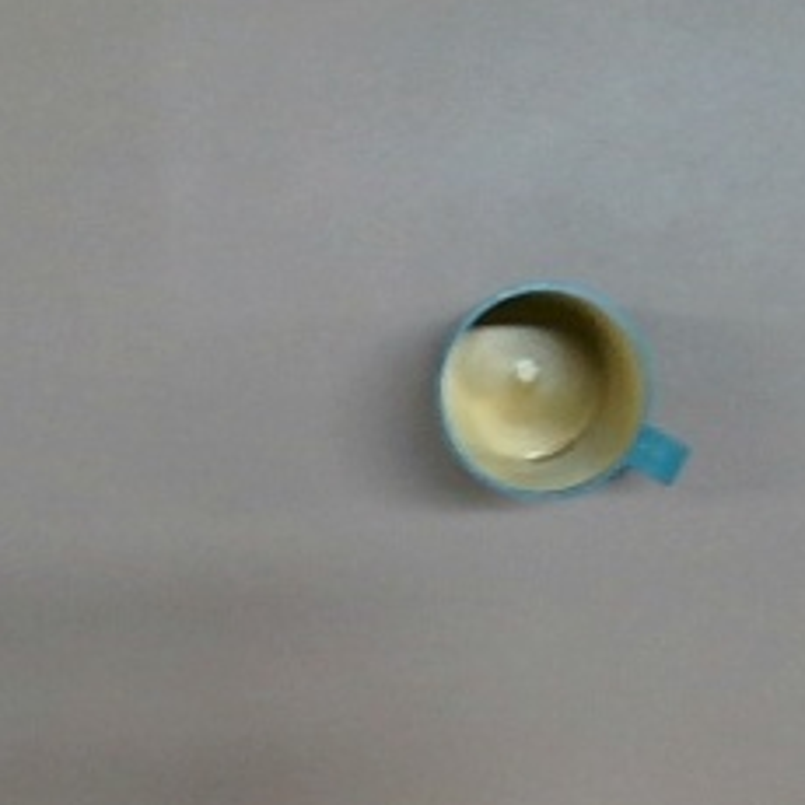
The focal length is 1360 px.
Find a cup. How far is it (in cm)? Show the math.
Pixel: (547, 369)
Endpoints: (544, 284), (572, 492)
Span in the image = √((572 - 544)² + (492 - 284)²) = 210 px
True span ≈ 9.2 cm
Depth = focal length · true span / span in the image = 1360 · 9.2 / 210 = 59.6 cm
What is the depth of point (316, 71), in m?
0.580
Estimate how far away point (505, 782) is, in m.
0.641
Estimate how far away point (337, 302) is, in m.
0.599
